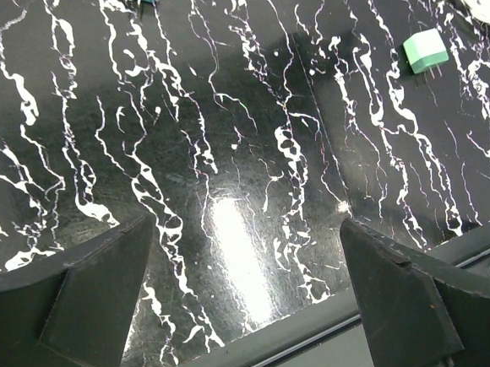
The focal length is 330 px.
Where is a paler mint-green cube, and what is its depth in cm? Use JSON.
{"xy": [425, 50], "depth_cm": 41.1}
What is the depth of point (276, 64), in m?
0.389
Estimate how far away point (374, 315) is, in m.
0.113
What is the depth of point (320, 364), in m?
0.360
